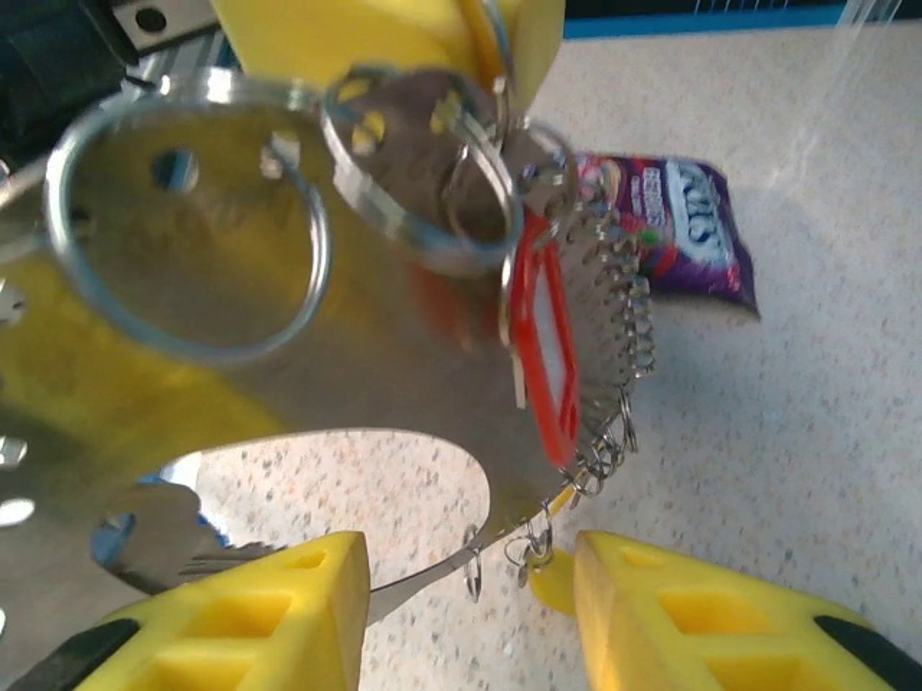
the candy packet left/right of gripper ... Right.
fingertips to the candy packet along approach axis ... 28.3 cm.
